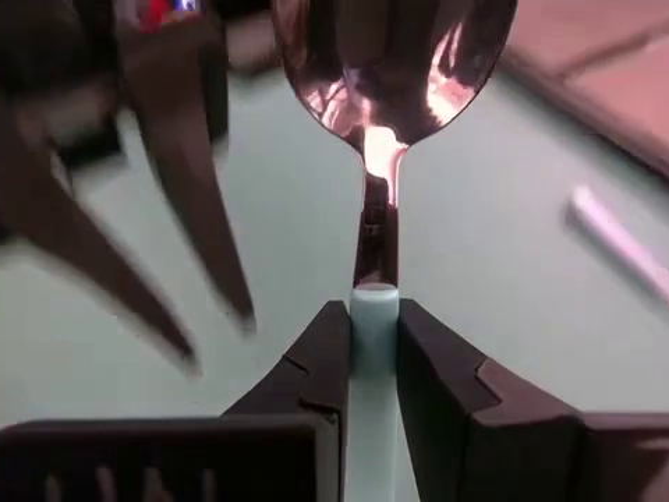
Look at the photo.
Q: Along the viewing direction, how far away is the blue spoon at pixel (388, 84), in cm? Roughly is fine. Leave out the unit.
A: 11
Q: How far away does pixel (63, 183) sit from the point where this was shot, in cm? Roughly is fine. Leave out the unit.
A: 11
Q: Say the depth of pixel (247, 138). (in cm) Roughly is fine. Leave out the unit.
A: 41
Q: how far between pixel (266, 311) and the blue spoon at pixel (388, 84)
(in cm) Roughly is fine. Leave out the unit.
A: 22
Q: Roughly how far is pixel (63, 183) from pixel (247, 138) in the actual scene, in cm? Roughly is fine. Leave out the unit.
A: 32
Q: What's farther from the viewpoint: pixel (176, 257) or pixel (390, 52)?
A: pixel (176, 257)
